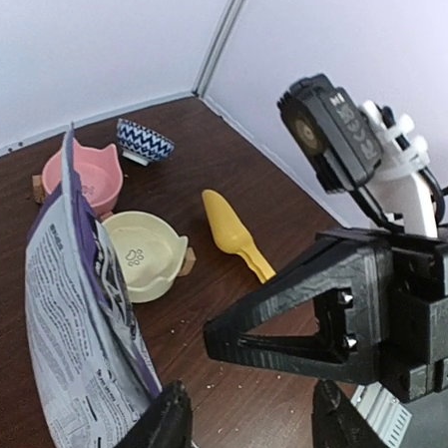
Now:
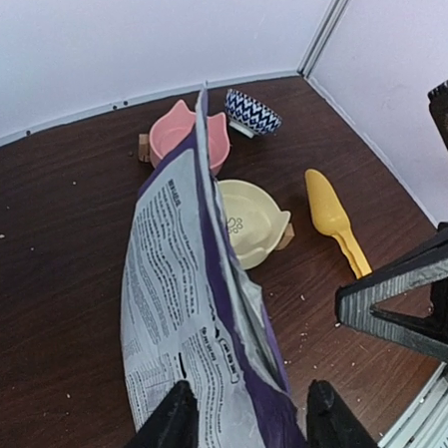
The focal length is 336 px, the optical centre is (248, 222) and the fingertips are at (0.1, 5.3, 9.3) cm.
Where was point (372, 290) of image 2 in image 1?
[238, 321]
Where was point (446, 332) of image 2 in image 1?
[333, 349]
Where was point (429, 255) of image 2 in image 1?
[295, 275]
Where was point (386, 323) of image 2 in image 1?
[262, 351]
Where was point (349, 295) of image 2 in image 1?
[214, 329]
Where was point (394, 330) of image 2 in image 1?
[272, 357]
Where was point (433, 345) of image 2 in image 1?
[318, 366]
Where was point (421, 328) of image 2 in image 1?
[304, 349]
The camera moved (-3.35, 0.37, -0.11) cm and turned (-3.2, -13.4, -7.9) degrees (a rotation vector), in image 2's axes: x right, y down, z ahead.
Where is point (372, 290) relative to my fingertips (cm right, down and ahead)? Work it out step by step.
Same point in image 1: (238, 321)
Lens distortion: too large to triangulate
Depth ≈ 14.0 cm
Right of the camera ≈ 5.5 cm
Down from the camera ≈ 3.0 cm
Offset = (right, down, depth) - fingertips = (5.5, 3.0, 14.0) - (0.1, 5.3, 9.3) = (5.4, -2.3, 4.7) cm
Between the fingers? no
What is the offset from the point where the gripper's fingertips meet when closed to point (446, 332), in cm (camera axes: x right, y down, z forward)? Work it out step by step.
Same point in image 1: (333, 349)
Lens distortion: too large to triangulate
Depth ≈ 14.0 cm
Right of the camera ≈ 9.7 cm
Down from the camera ≈ 5.4 cm
Offset = (right, down, depth) - fingertips = (9.7, 5.4, 14.0) - (0.1, 5.3, 9.3) = (9.6, 0.1, 4.7) cm
Between the fingers? no
